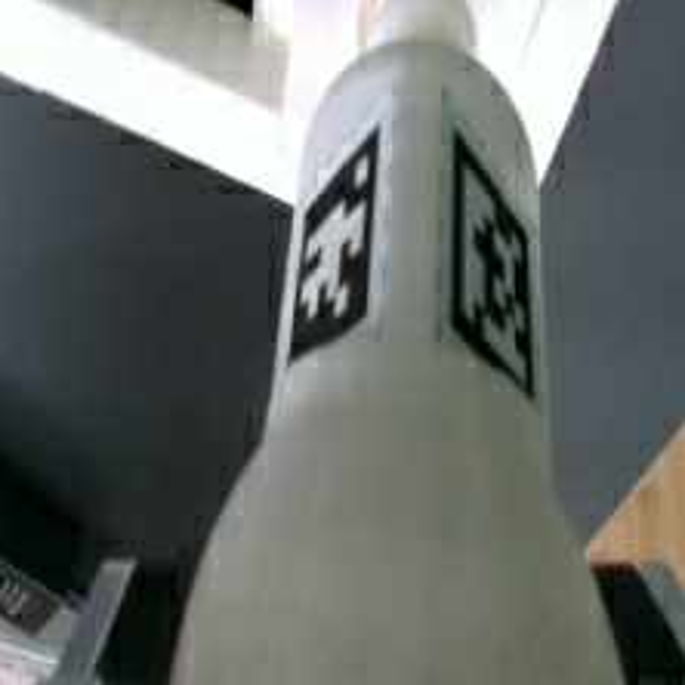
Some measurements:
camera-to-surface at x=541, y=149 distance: 16.5 cm
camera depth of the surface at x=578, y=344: 25.1 cm
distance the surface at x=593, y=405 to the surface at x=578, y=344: 3.3 cm
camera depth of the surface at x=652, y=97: 19.1 cm
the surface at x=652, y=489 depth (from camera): 166.5 cm
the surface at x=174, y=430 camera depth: 29.9 cm
